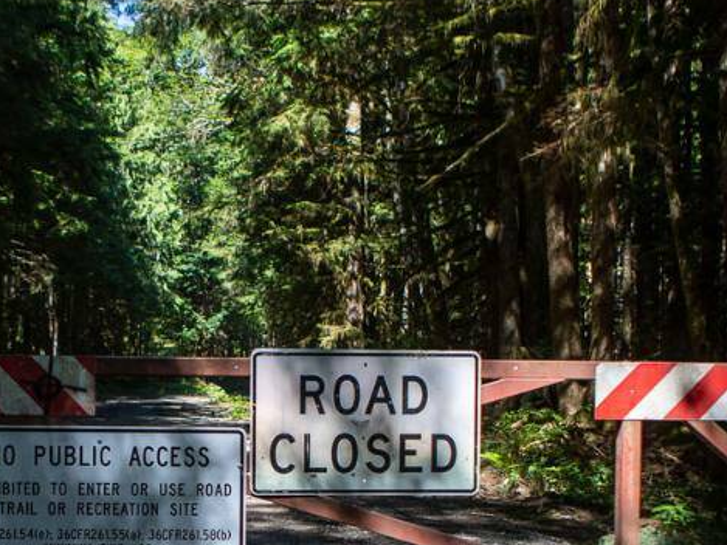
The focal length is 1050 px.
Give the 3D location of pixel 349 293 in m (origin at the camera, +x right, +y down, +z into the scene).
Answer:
(-0.39, 0.53, 25.00)

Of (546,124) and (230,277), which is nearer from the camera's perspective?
(546,124)

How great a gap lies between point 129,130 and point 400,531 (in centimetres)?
4844

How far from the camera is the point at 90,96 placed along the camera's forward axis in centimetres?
3822

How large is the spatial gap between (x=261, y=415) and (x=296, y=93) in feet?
51.4

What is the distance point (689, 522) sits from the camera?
10.9 m

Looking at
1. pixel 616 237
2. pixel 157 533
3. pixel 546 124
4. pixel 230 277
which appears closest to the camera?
pixel 157 533

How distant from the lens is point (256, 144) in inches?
929

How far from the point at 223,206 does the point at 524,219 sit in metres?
10.0

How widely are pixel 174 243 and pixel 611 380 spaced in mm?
52768

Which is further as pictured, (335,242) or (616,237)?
(335,242)

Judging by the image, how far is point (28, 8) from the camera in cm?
1750

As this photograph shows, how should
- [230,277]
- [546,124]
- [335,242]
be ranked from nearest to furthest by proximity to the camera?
1. [546,124]
2. [335,242]
3. [230,277]

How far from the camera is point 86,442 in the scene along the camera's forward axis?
5591mm

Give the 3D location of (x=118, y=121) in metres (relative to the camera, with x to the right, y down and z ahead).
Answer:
(-12.22, -7.48, 52.44)

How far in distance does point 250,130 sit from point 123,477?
18.1 m

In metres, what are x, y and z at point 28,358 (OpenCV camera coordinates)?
(-1.83, 0.46, 5.55)

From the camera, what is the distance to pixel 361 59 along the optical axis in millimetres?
19715

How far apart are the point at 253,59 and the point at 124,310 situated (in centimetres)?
4130

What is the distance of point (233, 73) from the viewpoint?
76.7 ft

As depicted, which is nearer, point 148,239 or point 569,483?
point 569,483

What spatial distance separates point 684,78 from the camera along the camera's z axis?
56.1 feet

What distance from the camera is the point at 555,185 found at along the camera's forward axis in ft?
53.6
